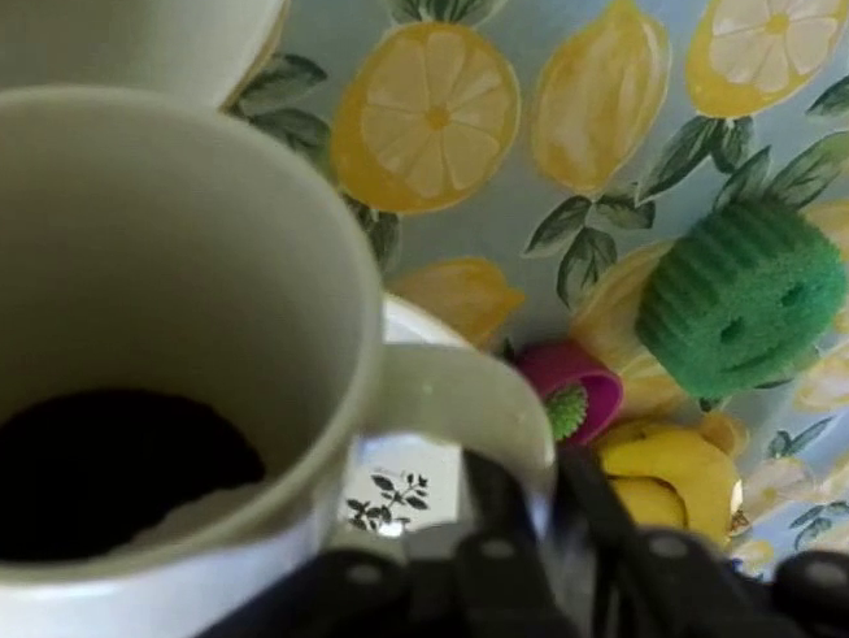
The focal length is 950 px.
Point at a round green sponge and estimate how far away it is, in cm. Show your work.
Position in the image: (748, 286)
Endpoints: (665, 368), (814, 226)
Apparent span = √((814 - 665)² + (368 - 226)²) = 206 px
Real span ≈ 9.0 cm
Depth = focal length · real span / apparent span = 950 · 9.0 / 206 = 41.5 cm
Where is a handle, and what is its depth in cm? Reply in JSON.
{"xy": [453, 396], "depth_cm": 15.8}
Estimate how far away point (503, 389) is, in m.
0.162
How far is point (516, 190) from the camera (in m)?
0.383
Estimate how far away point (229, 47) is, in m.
0.233
